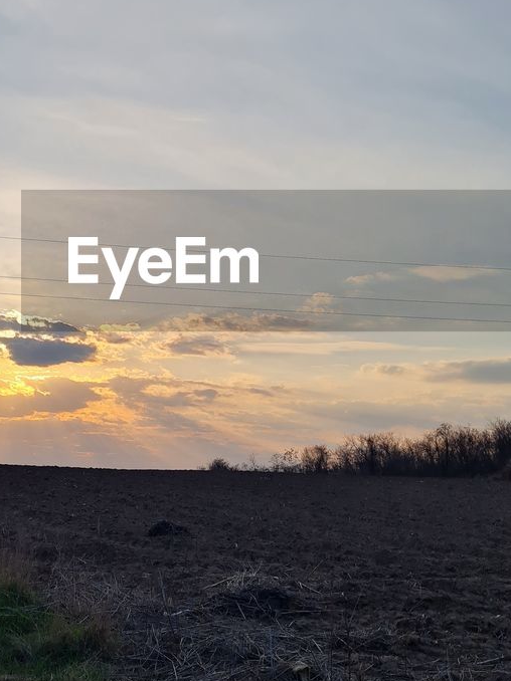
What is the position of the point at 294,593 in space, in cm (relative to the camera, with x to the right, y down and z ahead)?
(57, 397, 1512)

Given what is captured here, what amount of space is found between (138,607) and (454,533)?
17.6 m

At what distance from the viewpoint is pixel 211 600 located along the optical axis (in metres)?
14.2

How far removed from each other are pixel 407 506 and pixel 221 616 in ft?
95.7

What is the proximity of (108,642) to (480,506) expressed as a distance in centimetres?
3390

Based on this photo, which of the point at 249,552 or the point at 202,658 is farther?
the point at 249,552

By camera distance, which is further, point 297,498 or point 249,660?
point 297,498

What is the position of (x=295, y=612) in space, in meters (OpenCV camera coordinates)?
(0.54, 3.92, 13.92)

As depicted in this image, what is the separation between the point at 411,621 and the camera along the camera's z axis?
13874 millimetres

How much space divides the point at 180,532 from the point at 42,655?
1474 cm

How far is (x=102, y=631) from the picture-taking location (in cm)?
1125

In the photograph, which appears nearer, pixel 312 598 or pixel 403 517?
pixel 312 598

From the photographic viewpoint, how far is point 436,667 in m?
11.2

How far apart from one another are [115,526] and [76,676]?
1779 centimetres

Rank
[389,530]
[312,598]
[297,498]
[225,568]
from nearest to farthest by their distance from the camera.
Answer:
1. [312,598]
2. [225,568]
3. [389,530]
4. [297,498]

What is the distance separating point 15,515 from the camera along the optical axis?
2938 cm

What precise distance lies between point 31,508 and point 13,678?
23.4 metres

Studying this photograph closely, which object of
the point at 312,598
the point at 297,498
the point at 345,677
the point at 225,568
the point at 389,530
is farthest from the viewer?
the point at 297,498

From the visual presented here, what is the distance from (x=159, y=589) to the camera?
15497 mm

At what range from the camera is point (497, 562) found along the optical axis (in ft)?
71.5

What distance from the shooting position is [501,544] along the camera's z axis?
1031 inches

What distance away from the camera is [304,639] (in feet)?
39.0

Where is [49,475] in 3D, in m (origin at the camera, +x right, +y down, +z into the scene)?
(-12.07, 7.94, 54.19)
